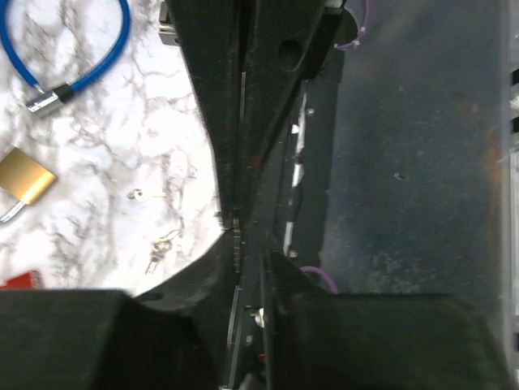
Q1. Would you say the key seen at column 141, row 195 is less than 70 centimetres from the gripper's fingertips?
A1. yep

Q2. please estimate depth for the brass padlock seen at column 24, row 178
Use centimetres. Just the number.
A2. 41.0

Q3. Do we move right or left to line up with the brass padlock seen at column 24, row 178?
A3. left

